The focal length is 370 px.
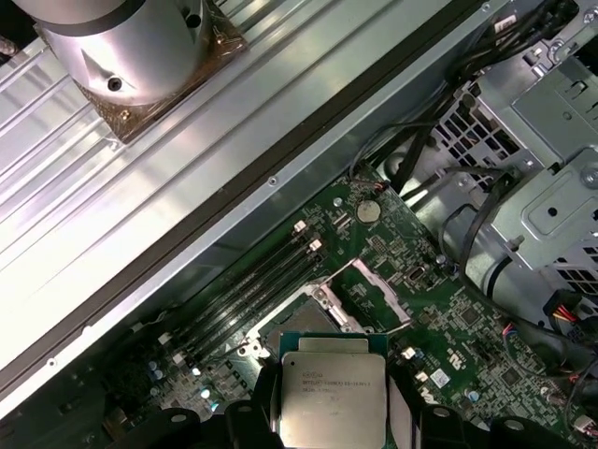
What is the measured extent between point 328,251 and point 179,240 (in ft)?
0.554

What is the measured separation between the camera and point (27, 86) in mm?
378

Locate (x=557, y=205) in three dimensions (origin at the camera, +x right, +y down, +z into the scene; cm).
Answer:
(16.9, -1.7, 23.8)

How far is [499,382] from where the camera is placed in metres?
0.306

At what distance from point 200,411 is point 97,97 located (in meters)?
0.310

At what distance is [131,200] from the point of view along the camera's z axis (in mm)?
358

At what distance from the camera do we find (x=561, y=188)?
239 mm

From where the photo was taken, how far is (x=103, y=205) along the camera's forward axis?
0.360 meters

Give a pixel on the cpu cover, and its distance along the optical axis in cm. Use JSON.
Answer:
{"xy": [370, 295], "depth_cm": 31.9}

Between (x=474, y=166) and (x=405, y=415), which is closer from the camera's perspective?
(x=405, y=415)

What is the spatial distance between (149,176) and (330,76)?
199mm

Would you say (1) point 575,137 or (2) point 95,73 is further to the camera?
(2) point 95,73

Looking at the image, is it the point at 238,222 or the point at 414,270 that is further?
the point at 414,270

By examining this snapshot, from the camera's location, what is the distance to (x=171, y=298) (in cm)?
29.8

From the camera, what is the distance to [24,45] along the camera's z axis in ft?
1.245

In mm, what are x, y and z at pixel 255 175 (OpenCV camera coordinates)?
(-20, -27, 180)

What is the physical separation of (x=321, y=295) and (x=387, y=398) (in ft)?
0.560

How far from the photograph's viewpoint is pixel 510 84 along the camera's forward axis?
24.8cm
